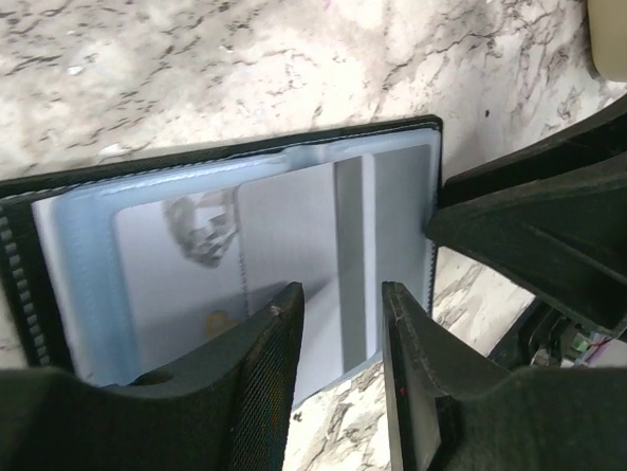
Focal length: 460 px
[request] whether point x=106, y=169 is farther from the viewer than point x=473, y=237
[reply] no
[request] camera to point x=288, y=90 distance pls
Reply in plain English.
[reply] It's roughly 14 cm from the lens.
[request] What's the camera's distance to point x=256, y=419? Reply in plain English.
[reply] 8 cm from the camera.
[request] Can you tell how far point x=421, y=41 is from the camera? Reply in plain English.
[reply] Point x=421, y=41 sits about 17 cm away.
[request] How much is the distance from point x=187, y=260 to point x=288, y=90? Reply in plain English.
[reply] The distance is about 6 cm.
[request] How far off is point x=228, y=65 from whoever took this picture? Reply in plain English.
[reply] Close to 13 cm.
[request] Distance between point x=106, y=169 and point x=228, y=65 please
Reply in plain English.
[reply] I'd say 4 cm.
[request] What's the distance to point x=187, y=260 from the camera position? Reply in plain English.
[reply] Estimated at 13 cm.
